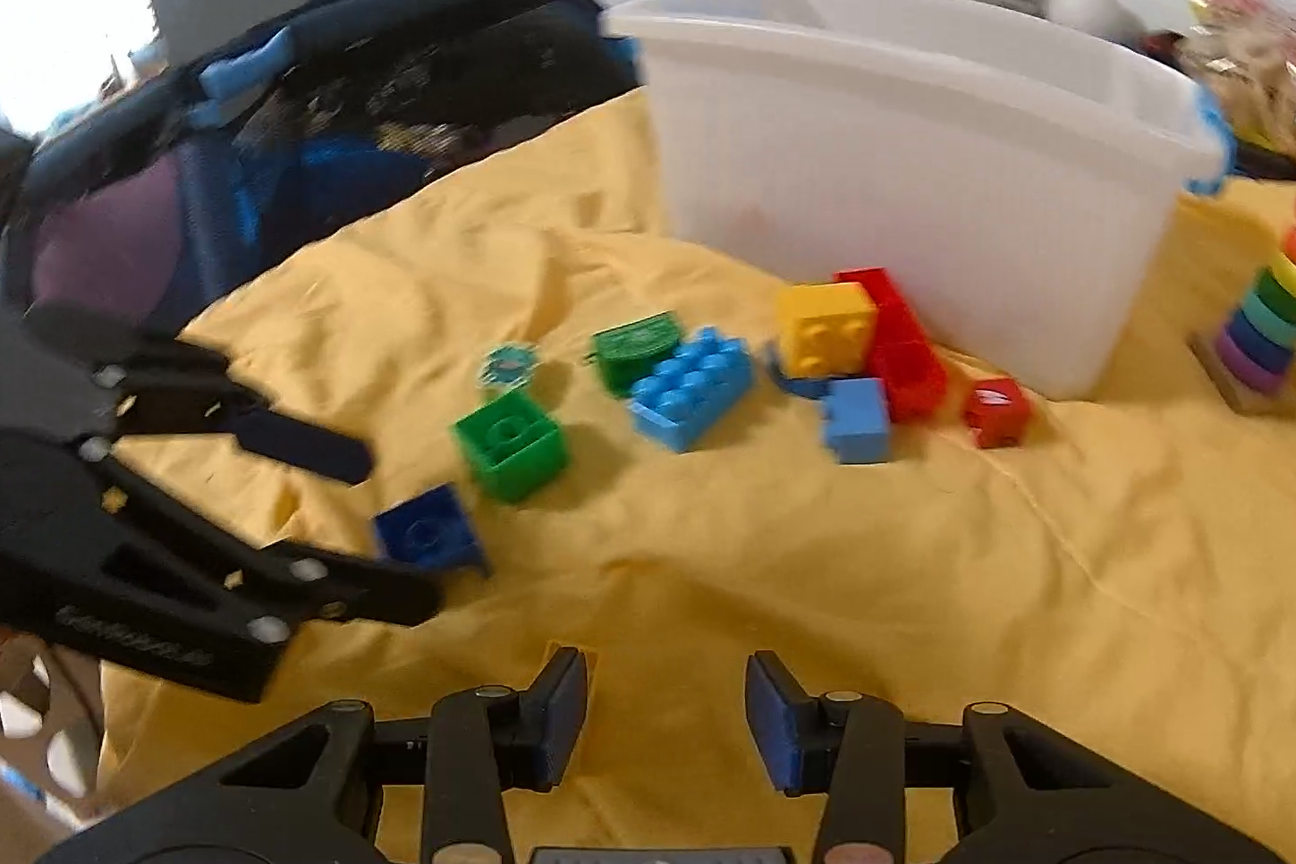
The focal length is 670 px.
Question: If the left arm grips the white plastic bin located at (995, 156) across its width and the right arm grips the small yellow brick located at (826, 322) the same way, which arm's gripper is open narrower, left arm or right arm?
[A] left arm
[B] right arm
Answer: [B]

Question: Would a photo of the white plastic bin located at (995, 156) taken from the same distance as one of the small yellow brick located at (826, 322) show it larger?
[A] yes
[B] no
Answer: [A]

Question: For someone standing in front of the camera and facing it, is the yellow cloth located at (1164, 577) to their left or right?
[A] right
[B] left
Answer: [B]

Question: If the image were rotated a full 360 degrees, which side would the white plastic bin located at (995, 156) be on, right or left?
[A] left
[B] right
Answer: [B]

